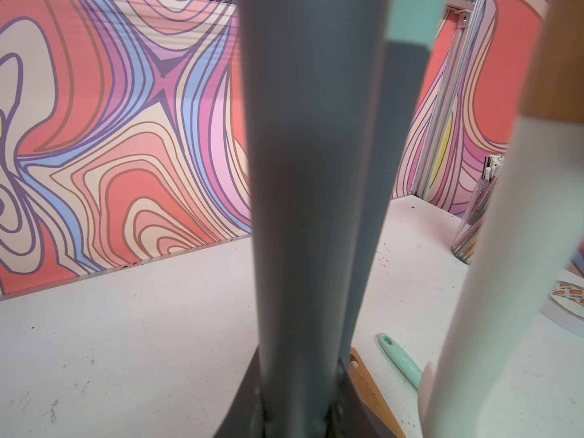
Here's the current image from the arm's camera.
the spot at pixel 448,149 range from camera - 70.5 centimetres
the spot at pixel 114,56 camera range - 35.3 centimetres
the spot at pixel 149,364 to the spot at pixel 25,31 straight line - 41.8 centimetres
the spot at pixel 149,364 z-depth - 30.1 centimetres
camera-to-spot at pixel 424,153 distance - 76.1 centimetres
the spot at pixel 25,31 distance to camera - 30.5 centimetres
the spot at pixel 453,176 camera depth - 70.7 centimetres
